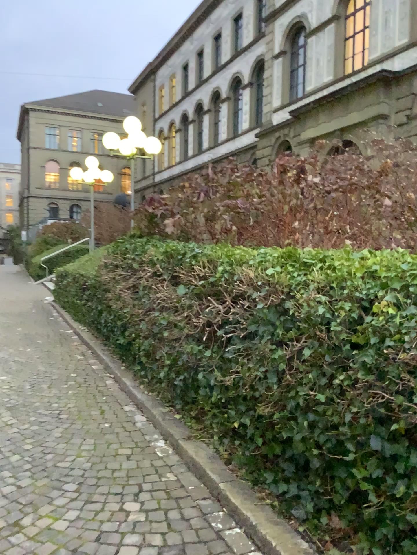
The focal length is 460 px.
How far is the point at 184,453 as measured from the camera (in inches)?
127

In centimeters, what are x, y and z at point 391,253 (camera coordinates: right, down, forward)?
(95, -9, 239)

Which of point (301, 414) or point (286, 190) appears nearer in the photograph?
point (301, 414)

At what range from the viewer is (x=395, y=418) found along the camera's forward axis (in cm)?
188

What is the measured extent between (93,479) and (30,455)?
62cm

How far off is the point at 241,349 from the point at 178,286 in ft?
3.39

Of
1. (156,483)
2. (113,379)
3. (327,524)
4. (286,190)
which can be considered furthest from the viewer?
(113,379)

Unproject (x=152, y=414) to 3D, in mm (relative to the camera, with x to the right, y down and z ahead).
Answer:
(-478, 1228, 3949)

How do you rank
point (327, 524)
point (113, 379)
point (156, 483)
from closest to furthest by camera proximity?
point (327, 524) < point (156, 483) < point (113, 379)

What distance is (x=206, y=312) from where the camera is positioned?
3420mm

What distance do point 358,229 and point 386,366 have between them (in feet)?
7.98

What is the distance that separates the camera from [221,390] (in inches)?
126

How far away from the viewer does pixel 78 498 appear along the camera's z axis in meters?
2.67

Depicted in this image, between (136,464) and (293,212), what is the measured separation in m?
2.66

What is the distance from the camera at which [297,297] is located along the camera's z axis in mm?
2475

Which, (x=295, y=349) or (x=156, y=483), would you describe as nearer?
(x=295, y=349)

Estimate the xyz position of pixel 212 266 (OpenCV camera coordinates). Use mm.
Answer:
(42, -38, 3658)

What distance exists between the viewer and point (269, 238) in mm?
4316

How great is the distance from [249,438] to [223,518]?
1.72 feet

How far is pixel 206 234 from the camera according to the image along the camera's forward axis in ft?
16.2

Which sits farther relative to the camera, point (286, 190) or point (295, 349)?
point (286, 190)

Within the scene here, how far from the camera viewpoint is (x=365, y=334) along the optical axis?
6.70 ft

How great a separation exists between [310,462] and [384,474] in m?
0.42
